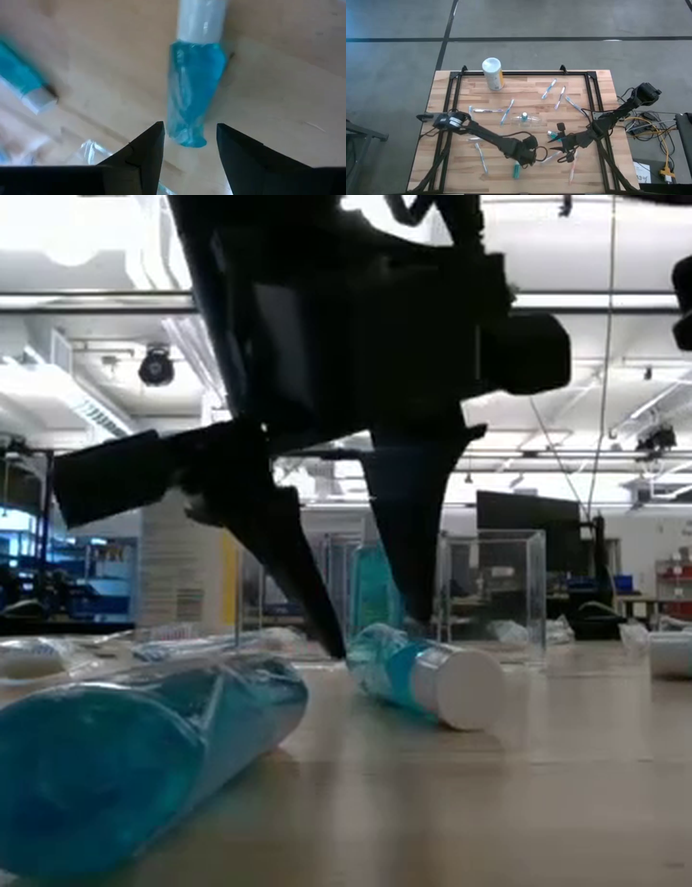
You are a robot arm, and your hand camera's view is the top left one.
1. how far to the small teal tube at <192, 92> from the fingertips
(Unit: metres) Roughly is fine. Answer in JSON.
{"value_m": 0.03}
